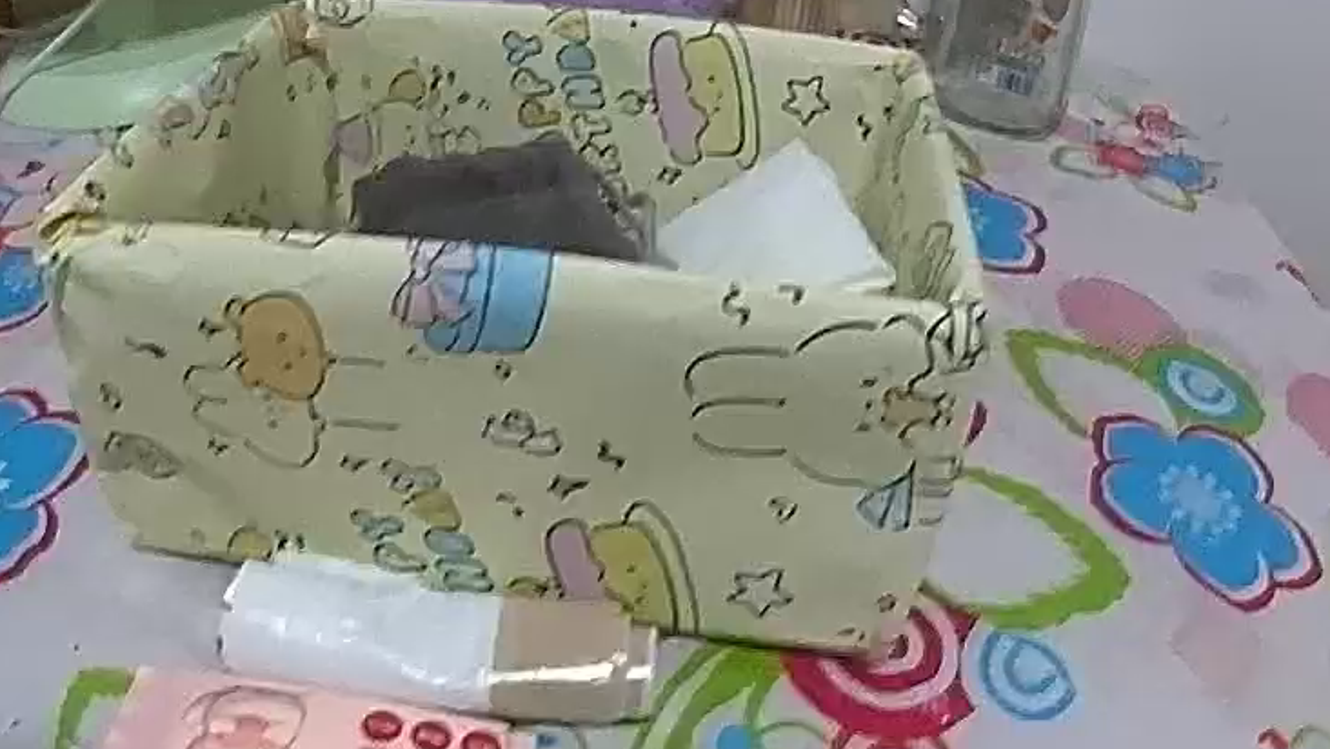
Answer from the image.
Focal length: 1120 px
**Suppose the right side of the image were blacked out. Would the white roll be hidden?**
no

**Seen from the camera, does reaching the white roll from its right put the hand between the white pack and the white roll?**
yes

